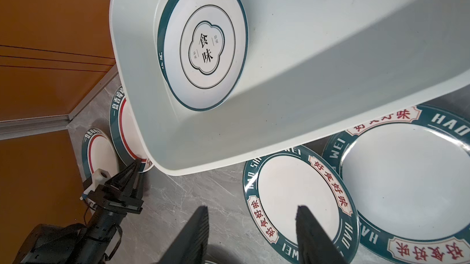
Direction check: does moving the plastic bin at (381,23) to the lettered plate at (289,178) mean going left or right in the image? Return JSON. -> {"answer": "left"}
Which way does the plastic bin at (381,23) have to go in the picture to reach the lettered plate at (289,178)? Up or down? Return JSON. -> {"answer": "down"}
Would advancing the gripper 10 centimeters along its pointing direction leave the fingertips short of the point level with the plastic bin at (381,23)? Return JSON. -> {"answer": true}
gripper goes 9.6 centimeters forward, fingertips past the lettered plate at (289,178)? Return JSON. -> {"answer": false}
